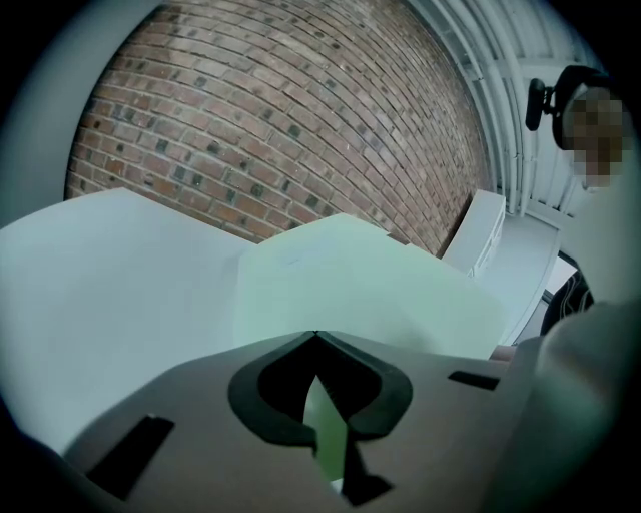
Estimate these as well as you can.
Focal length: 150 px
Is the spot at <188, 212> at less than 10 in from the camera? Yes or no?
no
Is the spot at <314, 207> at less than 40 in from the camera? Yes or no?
yes
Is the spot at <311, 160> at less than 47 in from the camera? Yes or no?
yes
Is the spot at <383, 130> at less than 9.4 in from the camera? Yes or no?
no
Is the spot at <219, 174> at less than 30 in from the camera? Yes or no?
yes
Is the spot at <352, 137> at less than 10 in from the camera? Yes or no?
no
